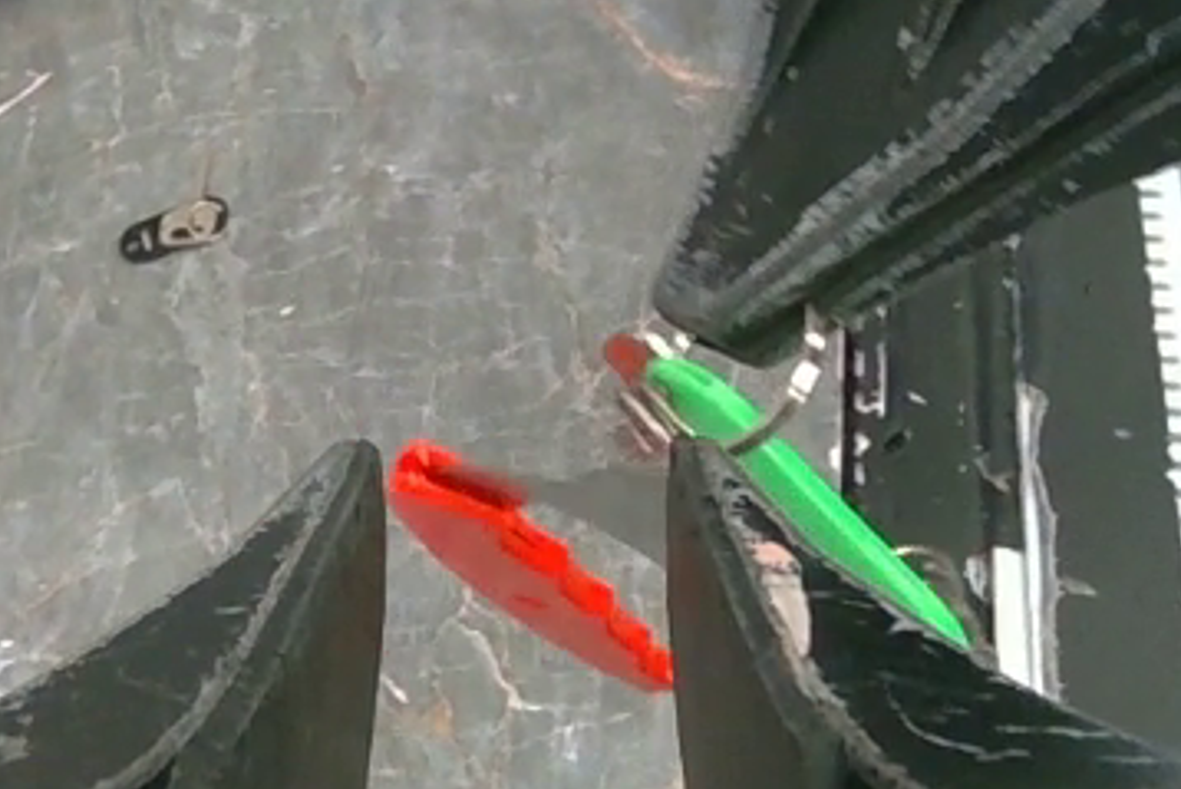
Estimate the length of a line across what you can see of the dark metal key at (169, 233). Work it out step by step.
Real span: about 5.0 cm
Edge pixels: (119, 253), (230, 211)
Apparent span = sqrt((230 - 119)^2 + (253 - 211)^2) = 119 px
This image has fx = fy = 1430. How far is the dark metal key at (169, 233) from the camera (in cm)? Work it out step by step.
Distance from the camera = focal length * real span / apparent span = 1430 * 5.0 / 119 = 60.1 cm
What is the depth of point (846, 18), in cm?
15.6
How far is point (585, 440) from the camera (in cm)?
54.1
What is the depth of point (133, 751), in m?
0.075
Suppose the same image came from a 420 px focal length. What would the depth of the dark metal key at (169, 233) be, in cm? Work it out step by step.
Distance from the camera = focal length * real span / apparent span = 420 * 5.0 / 119 = 17.6 cm
